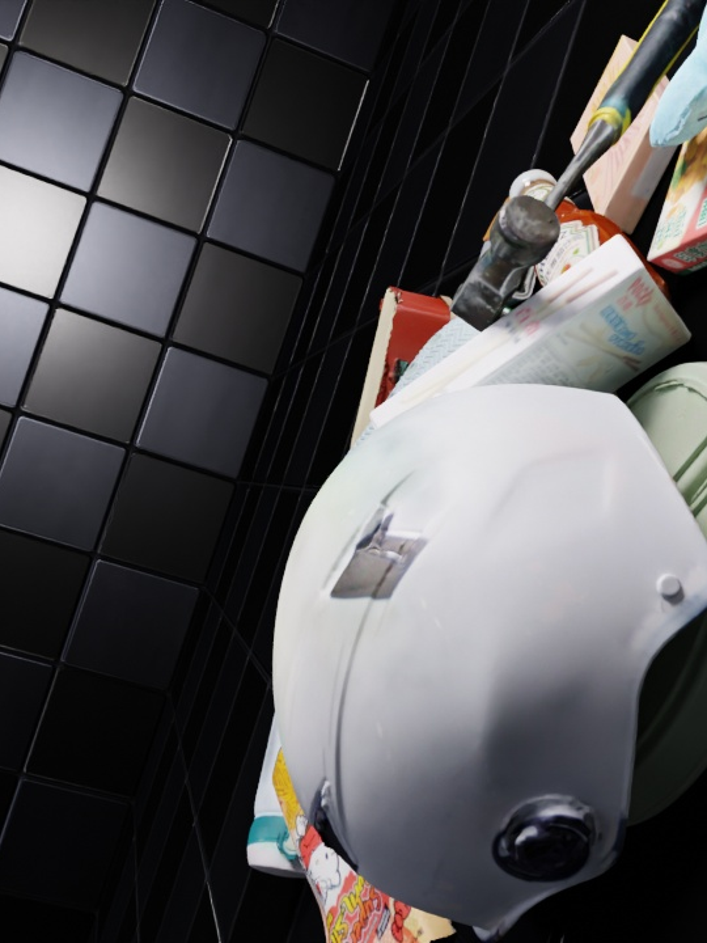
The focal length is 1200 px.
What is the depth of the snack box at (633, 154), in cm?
81.2
